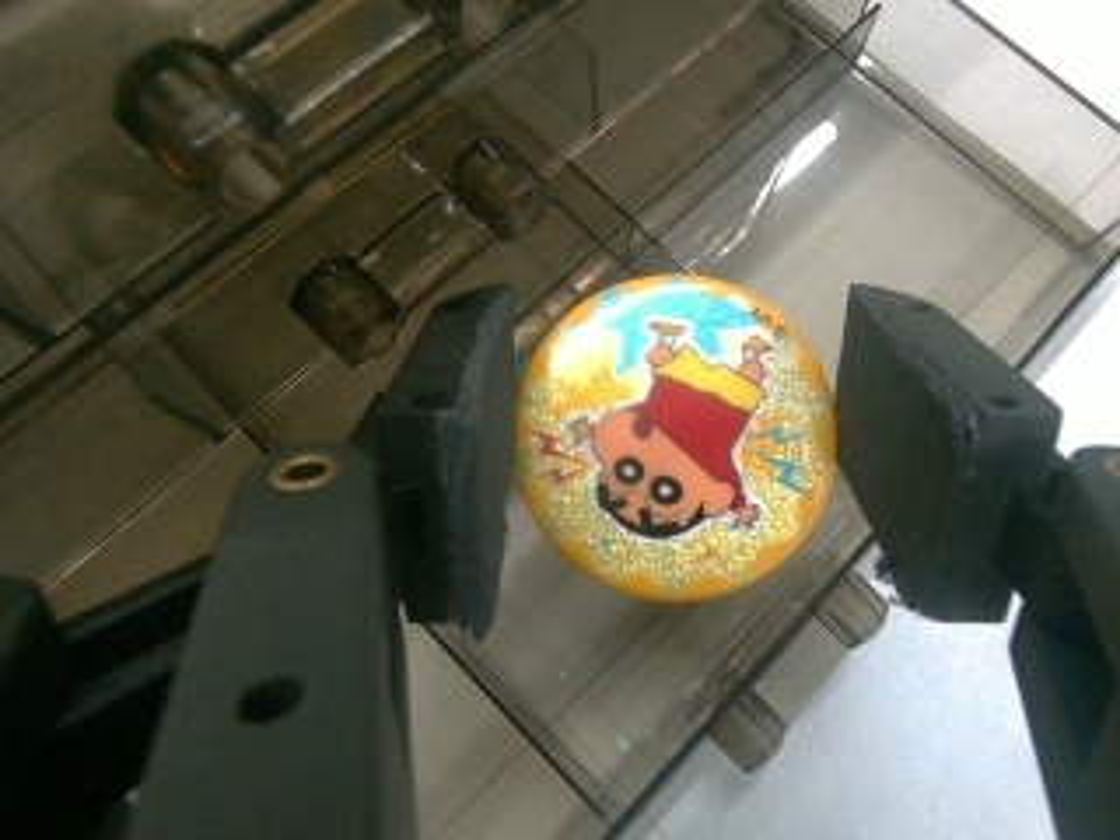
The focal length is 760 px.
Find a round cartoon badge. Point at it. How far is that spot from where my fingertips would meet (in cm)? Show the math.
Where the fingertips would meet: pixel (663, 387), depth ≈ 10.8 cm
Round cartoon badge: pixel (673, 411), depth ≈ 9.2 cm
Forward = object depth - fingertip depth = 9.2 - 10.8 = -1.6 cm
Right of the fingertips ≈ 0.1 cm
Down from the fingertips ≈ 0.4 cm
Distance = sqrt(forward^2 + right^2 + down^2) = sqrt((-1.6)^2 + 0.1^2 + 0.4^2) = 1.7 cm
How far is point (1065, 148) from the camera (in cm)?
16.6
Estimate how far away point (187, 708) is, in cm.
4.7
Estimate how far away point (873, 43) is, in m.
0.173
